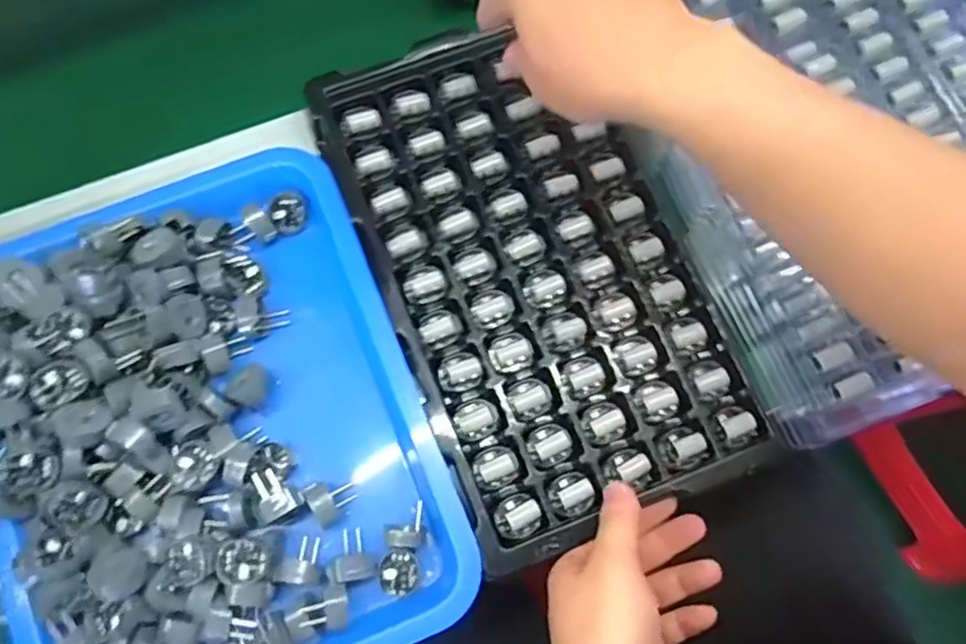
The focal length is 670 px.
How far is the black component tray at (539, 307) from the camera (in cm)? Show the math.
Edges: (389, 62), (581, 544)
Actual size ≈ 35.0 cm
Size in pixels = √((581 − 389)² + (544 − 62)²) = 519 px
Depth = focal length × actual size / size in pixels = 670 × 35.0 / 519 = 45.2 cm
